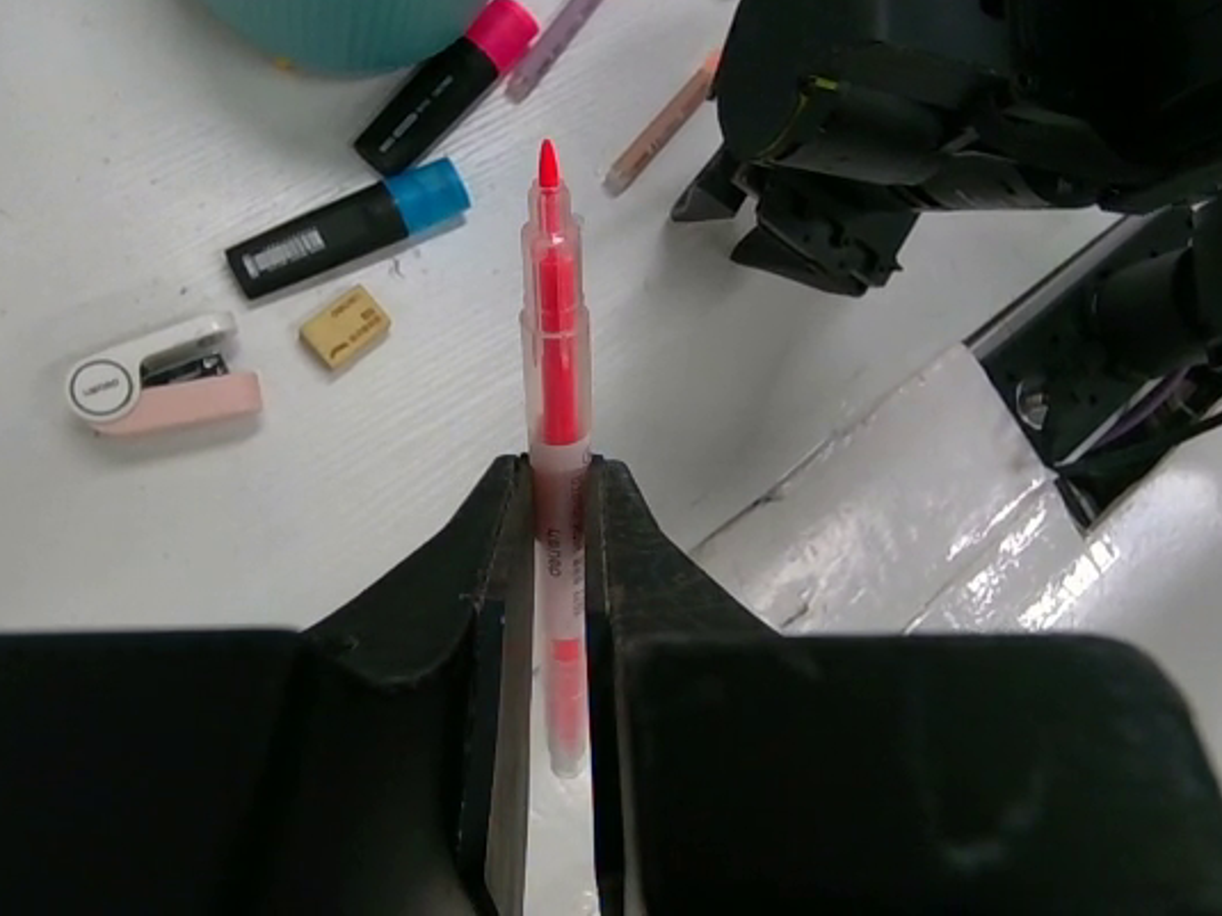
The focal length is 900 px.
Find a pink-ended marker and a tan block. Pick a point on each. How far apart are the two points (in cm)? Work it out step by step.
Pink-ended marker: pixel (441, 87), depth ~ 40.0 cm
Tan block: pixel (348, 330), depth ~ 37.2 cm
Gap across the image ~ 11.5 cm
Depth gap = 40.0 - 37.2 = 2.8 cm
Straight-line distance = sqrt(gap across the image**2 + depth gap**2) = sqrt(11.5**2 + 2.8**2) = 11.8 cm
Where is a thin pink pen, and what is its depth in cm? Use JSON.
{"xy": [576, 19], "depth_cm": 43.7}
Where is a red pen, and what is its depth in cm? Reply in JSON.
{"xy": [553, 346], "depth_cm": 12.3}
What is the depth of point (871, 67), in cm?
22.1
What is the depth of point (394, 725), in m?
0.047
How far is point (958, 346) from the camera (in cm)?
48.1
